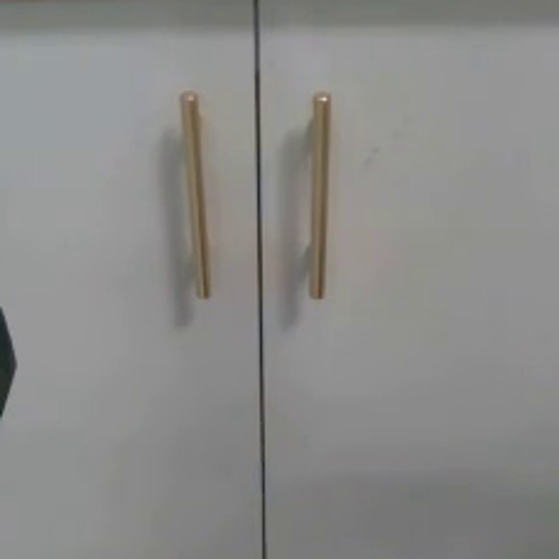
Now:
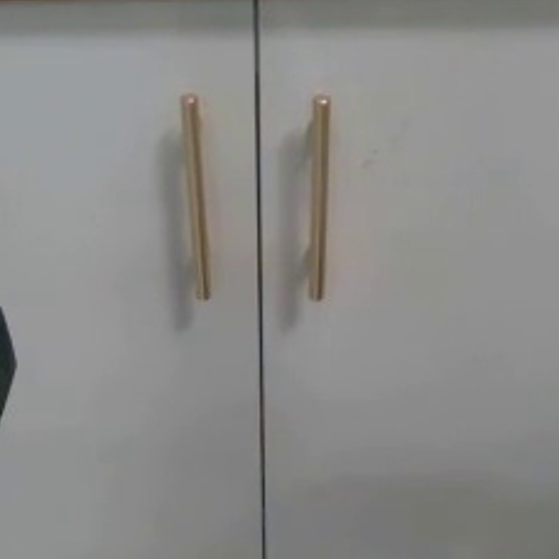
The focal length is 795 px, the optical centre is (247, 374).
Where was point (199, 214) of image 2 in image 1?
[199, 212]
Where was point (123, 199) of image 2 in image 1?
[123, 198]
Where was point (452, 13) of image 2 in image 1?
[453, 10]
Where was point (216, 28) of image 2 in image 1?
[217, 25]
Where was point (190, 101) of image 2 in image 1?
[189, 99]
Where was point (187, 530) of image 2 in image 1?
[187, 529]
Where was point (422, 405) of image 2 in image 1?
[423, 404]
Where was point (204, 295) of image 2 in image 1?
[204, 294]
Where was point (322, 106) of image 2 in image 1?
[323, 104]
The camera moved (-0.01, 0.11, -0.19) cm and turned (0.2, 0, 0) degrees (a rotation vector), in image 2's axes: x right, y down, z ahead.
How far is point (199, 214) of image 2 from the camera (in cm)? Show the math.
Match in image 1: (199, 212)
Lens distortion: small
Corrected for the turn = (199, 212) rotated by (-0.2, 0, 0) degrees = (199, 215)
Shift in y = 215 - 214 = 1 px, too small to triangulate
Estimated depth ≈ 49.7 cm
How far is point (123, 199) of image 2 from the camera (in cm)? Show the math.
Match in image 1: (123, 198)
Lens distortion: small
Corrected for the turn = (123, 198) rotated by (-0.2, 0, 0) degrees = (123, 201)
Shift in y = 201 - 199 = 2 px, too small to triangulate
Estimated depth ≈ 52.8 cm
